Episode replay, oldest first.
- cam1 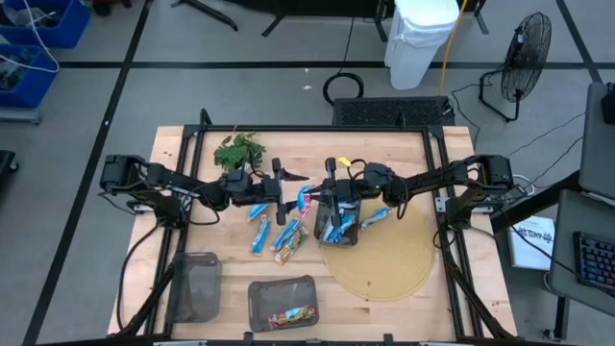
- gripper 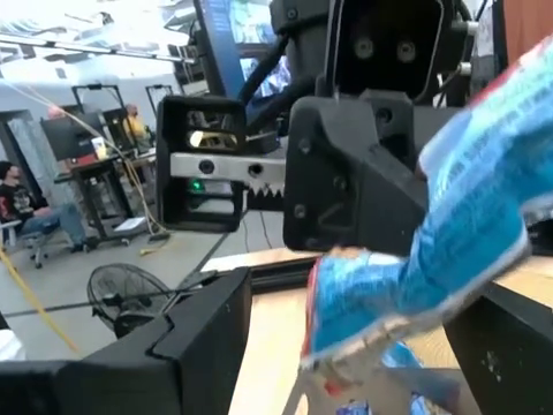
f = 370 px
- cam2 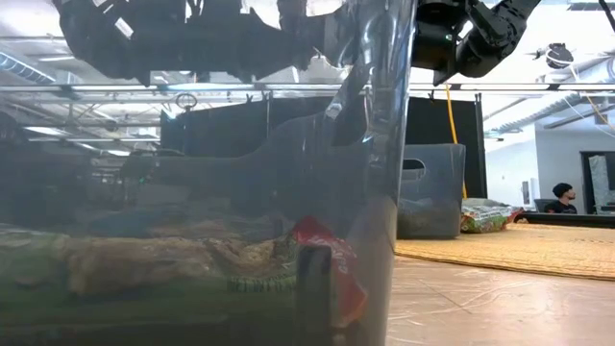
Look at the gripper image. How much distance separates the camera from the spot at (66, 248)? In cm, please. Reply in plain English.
From where the picture was taken, the spot at (66, 248) is about 493cm away.

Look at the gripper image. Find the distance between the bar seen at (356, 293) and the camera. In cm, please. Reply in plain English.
The distance from the camera to the bar seen at (356, 293) is 8cm.

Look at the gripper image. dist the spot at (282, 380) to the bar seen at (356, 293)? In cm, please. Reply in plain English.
The bar seen at (356, 293) lies at a distance from the spot at (282, 380) of about 37cm.

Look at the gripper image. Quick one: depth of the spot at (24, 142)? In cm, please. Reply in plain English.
From where the picture was taken, the spot at (24, 142) is about 459cm away.

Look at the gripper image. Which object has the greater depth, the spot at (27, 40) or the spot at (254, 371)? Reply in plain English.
Of the spot at (27, 40) and the spot at (254, 371), the one farther from the camera is the spot at (27, 40).

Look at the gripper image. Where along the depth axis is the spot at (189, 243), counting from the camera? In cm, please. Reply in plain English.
In camera coordinates, the spot at (189, 243) has a depth of 380cm.

